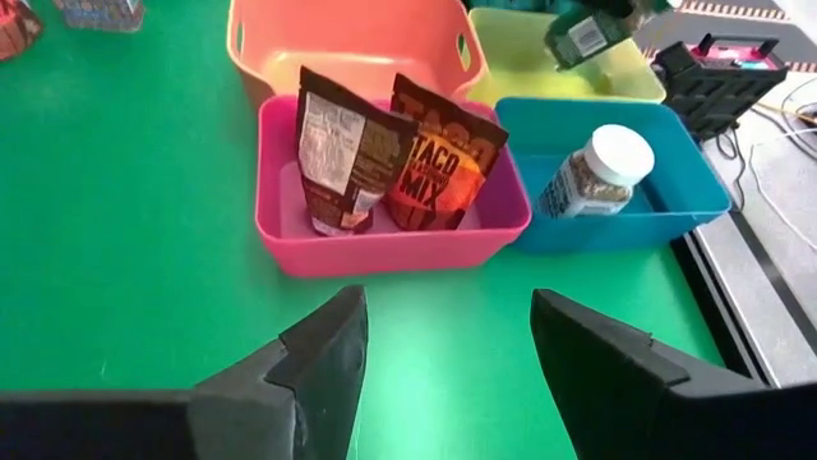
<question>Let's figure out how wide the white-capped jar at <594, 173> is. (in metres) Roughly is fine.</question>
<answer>Something like 0.07 m.</answer>
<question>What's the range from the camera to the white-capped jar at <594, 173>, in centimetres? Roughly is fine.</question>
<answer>28 cm.</answer>
